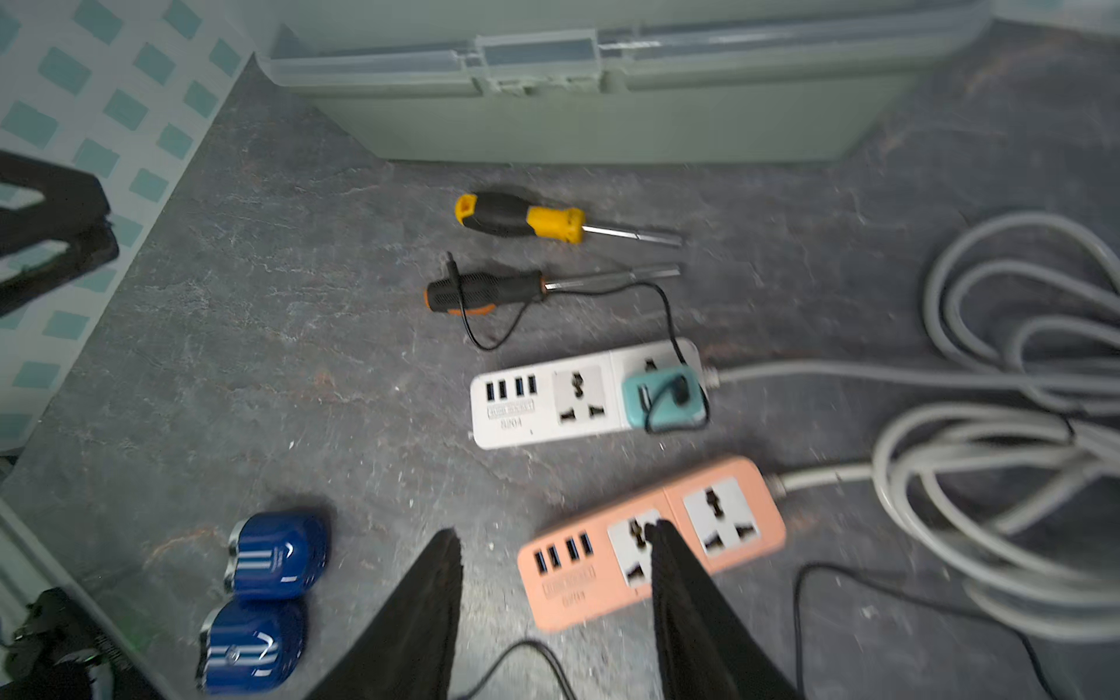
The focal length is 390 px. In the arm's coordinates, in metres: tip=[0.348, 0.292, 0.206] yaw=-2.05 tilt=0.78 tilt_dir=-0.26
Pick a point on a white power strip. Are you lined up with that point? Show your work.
White power strip: pixel (557, 399)
Where the gripper would land, going straight down: (608, 500)
Gap right in the picture ≈ -0.030 m
Gap up in the picture ≈ 0.061 m
Picture right, in the arm's axes = (cos(yaw), sin(yaw)) = (cos(-2.05), sin(-2.05)) = (-0.461, -0.887)
Picture up, in the arm's axes = (-sin(yaw), cos(yaw)) = (0.887, -0.461)
Move = gap right × picture right + gap up × picture up = -0.030 × (-0.461, -0.887) + 0.061 × (0.887, -0.461) = (0.068, -0.002) m
Target = tip + move = (0.348, 0.292) + (0.068, -0.002) = (0.416, 0.290) m
Length of the move = √(0.068² + (-0.002)²) = 0.068 m
Lined up (within 0.02 m)? 0.068 ≥ 0.02, so no
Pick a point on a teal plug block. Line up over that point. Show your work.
Teal plug block: pixel (674, 414)
Where the gripper would land, going straight down: (608, 500)
Gap right in the picture ≈ 0.042 m
Gap up in the picture ≈ 0.045 m
Picture right, in the arm's axes = (cos(yaw), sin(yaw)) = (cos(-2.05), sin(-2.05)) = (-0.461, -0.887)
Picture up, in the arm's axes = (-sin(yaw), cos(yaw)) = (0.887, -0.461)
Move = gap right × picture right + gap up × picture up = 0.042 × (-0.461, -0.887) + 0.045 × (0.887, -0.461) = (0.021, -0.058) m
Target = tip + move = (0.348, 0.292) + (0.021, -0.058) = (0.369, 0.234) m
Length of the move = √(0.021² + (-0.058)²) = 0.062 m
Lined up before moving (within 0.02 m)? 0.062 ≥ 0.02, so no
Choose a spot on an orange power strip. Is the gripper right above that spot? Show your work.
Orange power strip: pixel (585, 564)
Where the gripper would land, going straight down: (608, 500)
Gap right in the picture ≈ -0.013 m
Gap up in the picture ≈ -0.034 m
Picture right, in the arm's axes = (cos(yaw), sin(yaw)) = (cos(-2.05), sin(-2.05)) = (-0.461, -0.887)
Picture up, in the arm's axes = (-sin(yaw), cos(yaw)) = (0.887, -0.461)
Move = gap right × picture right + gap up × picture up = -0.013 × (-0.461, -0.887) + (-0.034) × (0.887, -0.461) = (-0.024, 0.027) m
Target = tip + move = (0.348, 0.292) + (-0.024, 0.027) = (0.324, 0.319) m
Length of the move = √((-0.024)² + 0.027²) = 0.036 m
Lined up (within 0.02 m)? 0.036 ≥ 0.02, so no
